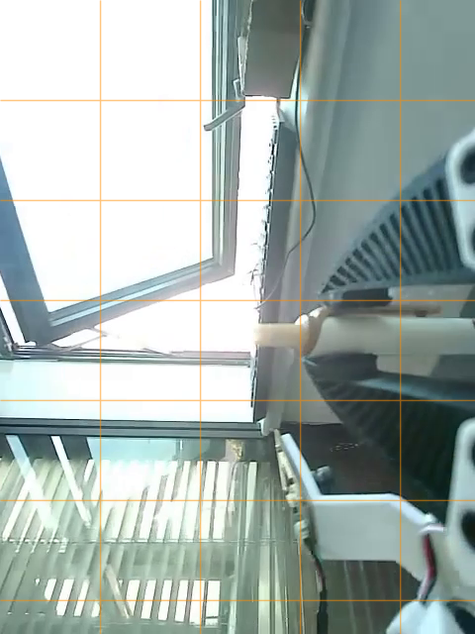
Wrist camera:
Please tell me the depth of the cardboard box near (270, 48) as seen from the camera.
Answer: 40.8 cm.
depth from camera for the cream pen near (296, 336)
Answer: 12.6 cm.
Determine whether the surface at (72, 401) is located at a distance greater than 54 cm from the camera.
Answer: Yes.
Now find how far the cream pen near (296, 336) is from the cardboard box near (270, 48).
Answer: 37.2 cm.
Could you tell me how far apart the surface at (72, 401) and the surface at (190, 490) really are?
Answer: 29.0 cm.
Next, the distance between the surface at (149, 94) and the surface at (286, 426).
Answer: 61.9 cm.
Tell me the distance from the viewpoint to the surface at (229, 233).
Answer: 95.6 cm.
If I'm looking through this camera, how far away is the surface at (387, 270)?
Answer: 9.6 cm.
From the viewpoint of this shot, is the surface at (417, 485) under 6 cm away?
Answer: No.
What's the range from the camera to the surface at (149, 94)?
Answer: 74.8 cm.
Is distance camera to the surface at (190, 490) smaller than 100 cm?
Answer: Yes.
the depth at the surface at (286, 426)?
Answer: 80.5 cm.
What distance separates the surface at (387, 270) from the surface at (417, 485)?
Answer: 4.3 cm.
